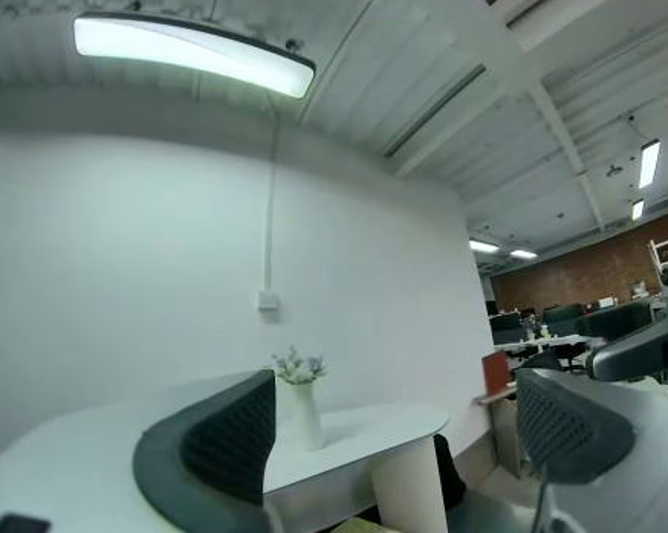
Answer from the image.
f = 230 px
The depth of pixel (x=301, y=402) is 742 millimeters.
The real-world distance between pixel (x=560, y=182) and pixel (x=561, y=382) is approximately 3548 millimeters.
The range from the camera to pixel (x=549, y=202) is 2448 millimeters.
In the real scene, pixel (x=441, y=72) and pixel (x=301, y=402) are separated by 1881 millimeters, point to point.
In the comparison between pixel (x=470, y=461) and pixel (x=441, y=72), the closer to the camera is pixel (x=441, y=72).
